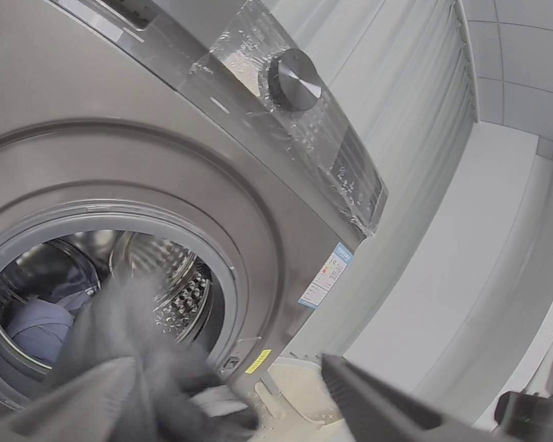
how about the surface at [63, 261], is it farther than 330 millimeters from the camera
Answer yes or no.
yes
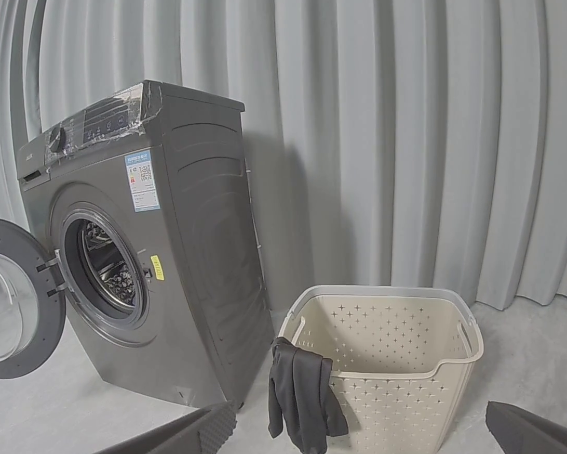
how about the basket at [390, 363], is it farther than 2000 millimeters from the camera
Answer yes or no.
no
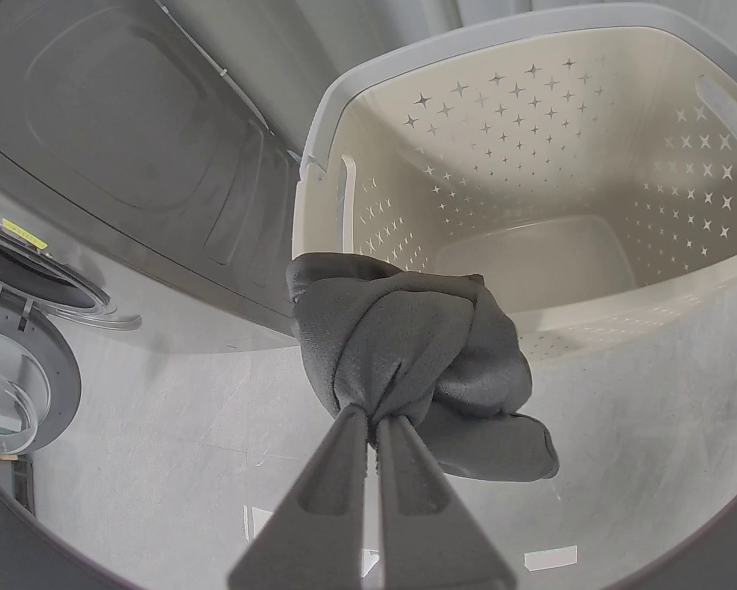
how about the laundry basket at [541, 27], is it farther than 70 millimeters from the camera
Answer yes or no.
yes
